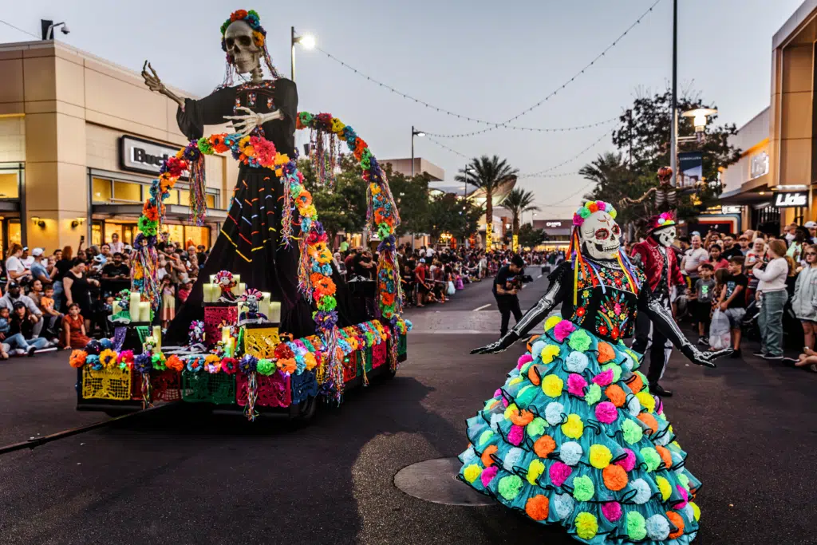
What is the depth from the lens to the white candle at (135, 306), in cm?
643.8
